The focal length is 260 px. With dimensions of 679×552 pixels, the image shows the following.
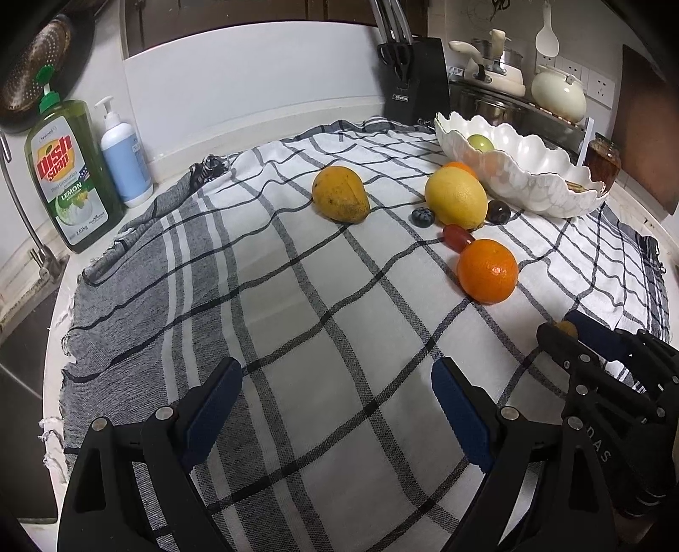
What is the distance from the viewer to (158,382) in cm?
12.9

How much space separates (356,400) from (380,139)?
1.386ft

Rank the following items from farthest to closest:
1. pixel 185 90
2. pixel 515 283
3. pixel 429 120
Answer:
pixel 429 120 > pixel 185 90 > pixel 515 283

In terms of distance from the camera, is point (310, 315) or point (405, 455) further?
point (310, 315)

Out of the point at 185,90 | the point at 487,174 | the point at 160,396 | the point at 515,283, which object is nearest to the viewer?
the point at 160,396

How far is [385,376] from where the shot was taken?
13.6cm

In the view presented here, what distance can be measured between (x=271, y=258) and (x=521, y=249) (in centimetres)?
23.0

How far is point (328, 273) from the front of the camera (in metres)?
0.19

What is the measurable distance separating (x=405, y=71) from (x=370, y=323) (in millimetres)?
519

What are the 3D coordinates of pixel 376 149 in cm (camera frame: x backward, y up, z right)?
(-36.3, 21.6, 6.2)

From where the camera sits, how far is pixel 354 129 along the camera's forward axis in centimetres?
43.7

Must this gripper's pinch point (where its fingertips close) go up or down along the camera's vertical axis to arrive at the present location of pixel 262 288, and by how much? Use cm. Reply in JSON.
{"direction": "up", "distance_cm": 3.4}

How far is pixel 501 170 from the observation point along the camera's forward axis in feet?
0.70

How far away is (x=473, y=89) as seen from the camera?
44.9 cm

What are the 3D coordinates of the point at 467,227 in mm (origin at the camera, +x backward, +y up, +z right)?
(-206, 54, 115)

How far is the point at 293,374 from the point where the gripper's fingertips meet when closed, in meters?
0.03

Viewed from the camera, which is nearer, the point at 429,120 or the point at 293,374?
the point at 293,374

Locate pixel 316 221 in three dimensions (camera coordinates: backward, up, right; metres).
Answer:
(-0.232, 0.061, -0.018)

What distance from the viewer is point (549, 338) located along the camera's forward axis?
12.4 centimetres

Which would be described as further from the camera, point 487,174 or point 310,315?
point 487,174

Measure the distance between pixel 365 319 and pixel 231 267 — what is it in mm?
114

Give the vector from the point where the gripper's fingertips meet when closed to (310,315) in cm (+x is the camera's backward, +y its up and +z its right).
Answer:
(-3.4, 1.8, -1.7)

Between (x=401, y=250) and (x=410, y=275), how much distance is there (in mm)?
27

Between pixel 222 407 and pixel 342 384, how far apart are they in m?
0.07

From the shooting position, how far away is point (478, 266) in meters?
0.15

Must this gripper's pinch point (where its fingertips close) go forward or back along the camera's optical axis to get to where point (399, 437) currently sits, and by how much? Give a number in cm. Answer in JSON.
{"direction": "back", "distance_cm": 1.8}

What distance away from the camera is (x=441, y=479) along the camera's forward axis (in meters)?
0.10
